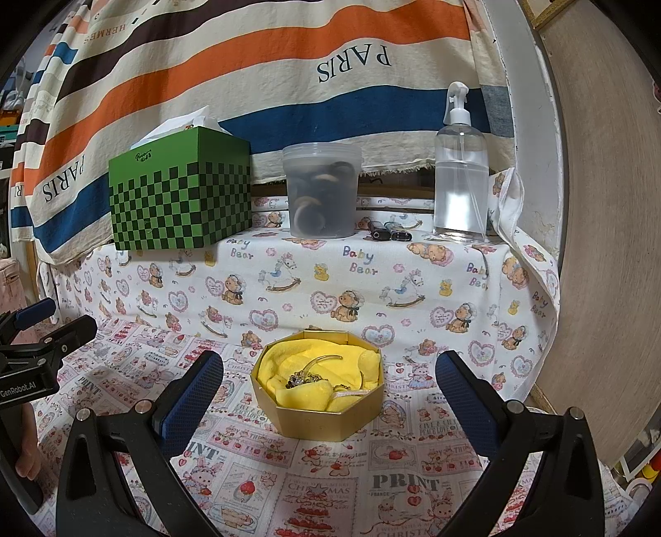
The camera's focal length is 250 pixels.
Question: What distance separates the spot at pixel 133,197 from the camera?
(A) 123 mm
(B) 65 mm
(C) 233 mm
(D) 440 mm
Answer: (C) 233 mm

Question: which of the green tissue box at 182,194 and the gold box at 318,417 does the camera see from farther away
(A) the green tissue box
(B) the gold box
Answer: (A) the green tissue box

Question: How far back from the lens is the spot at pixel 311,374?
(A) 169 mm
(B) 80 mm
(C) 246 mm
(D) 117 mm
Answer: (C) 246 mm

